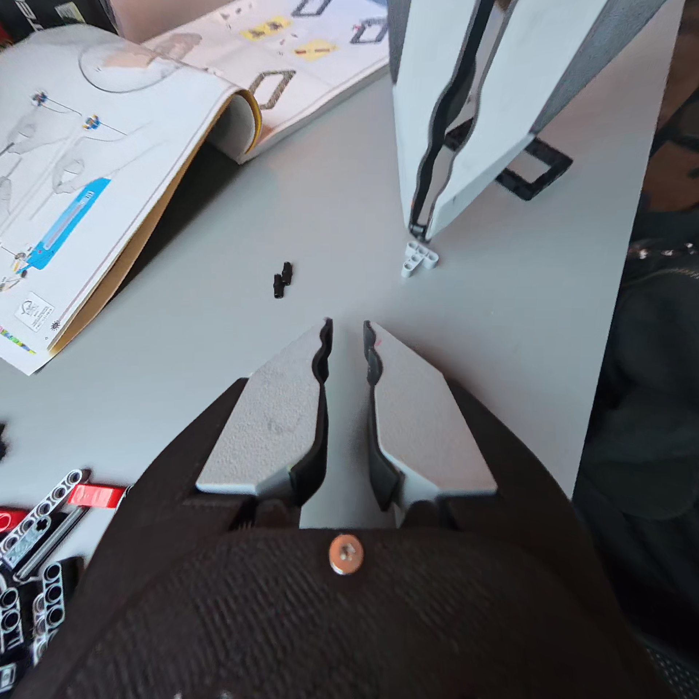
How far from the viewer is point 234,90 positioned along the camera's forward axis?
192 millimetres

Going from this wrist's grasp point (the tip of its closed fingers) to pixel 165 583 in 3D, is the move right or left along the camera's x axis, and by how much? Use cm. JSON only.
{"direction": "left", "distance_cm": 2.9}

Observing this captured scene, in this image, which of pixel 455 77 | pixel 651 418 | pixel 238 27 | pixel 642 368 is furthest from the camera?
pixel 238 27

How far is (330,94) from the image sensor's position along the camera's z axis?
0.261 meters

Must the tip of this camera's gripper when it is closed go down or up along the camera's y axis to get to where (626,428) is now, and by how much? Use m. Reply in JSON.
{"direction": "down", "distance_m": 0.056}

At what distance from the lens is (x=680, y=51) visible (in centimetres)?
157.6

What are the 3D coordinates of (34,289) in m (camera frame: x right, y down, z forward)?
(-0.190, -0.036, 0.176)

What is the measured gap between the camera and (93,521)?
13.8 centimetres

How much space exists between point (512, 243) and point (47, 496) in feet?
0.992

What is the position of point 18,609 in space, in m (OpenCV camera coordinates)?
(-0.133, 0.104, 0.118)

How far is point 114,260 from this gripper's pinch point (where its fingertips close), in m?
0.145

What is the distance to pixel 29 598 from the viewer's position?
12.3cm

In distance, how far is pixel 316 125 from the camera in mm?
253

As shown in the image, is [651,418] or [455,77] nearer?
[455,77]

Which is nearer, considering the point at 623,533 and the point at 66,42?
the point at 623,533

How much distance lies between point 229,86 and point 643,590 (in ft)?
1.357

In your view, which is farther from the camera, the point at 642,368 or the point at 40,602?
the point at 642,368

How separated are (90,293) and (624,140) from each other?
0.423 metres

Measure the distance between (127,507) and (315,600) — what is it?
0.044 m

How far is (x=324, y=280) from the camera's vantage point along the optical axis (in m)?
0.193

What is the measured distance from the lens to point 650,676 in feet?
0.135

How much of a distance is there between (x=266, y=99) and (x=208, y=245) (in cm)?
15.7

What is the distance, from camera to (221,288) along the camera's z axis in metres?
0.189

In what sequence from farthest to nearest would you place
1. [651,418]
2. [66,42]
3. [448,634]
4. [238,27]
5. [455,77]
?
[238,27] → [66,42] → [651,418] → [455,77] → [448,634]

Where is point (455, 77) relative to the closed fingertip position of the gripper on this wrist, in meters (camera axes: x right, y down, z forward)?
(0.042, -0.092, -0.036)

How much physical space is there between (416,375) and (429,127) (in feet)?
0.367

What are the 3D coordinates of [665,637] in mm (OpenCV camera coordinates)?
(165, 150, 153)
